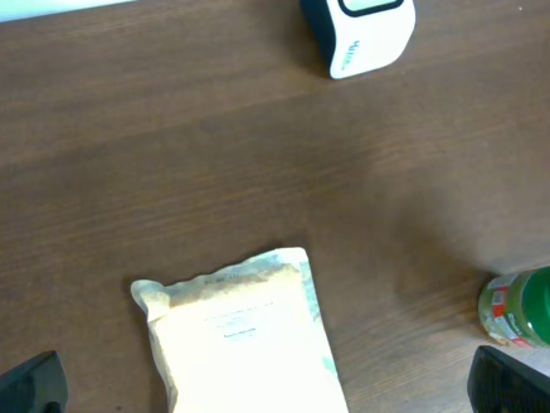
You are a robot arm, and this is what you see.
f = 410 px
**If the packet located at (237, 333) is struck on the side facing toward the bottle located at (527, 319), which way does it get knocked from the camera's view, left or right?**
Left.

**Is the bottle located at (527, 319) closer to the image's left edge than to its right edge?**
No.

